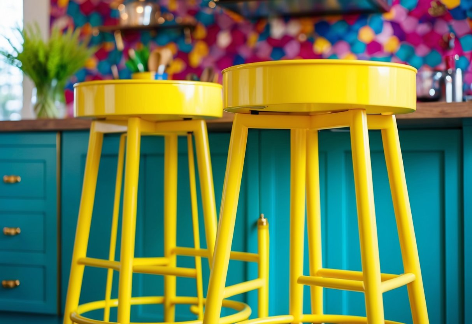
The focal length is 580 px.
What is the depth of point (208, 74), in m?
2.410
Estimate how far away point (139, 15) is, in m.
2.979
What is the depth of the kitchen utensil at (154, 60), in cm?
254.7
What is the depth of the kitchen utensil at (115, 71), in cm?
274.6
